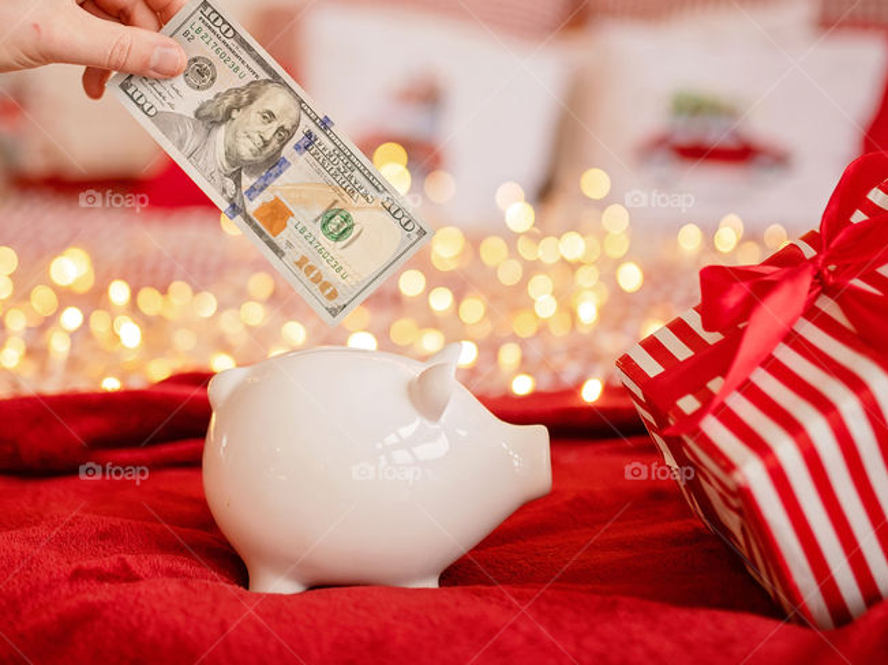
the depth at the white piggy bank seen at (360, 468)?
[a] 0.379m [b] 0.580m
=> [b]
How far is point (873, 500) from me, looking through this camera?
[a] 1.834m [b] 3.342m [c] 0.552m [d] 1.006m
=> [c]
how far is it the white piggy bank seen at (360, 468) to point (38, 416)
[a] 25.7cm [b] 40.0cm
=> [a]
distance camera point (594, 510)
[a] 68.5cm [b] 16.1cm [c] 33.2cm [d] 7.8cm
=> [a]
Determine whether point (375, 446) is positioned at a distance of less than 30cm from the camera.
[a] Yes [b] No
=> [b]
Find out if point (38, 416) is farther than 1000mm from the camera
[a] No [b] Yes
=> [a]
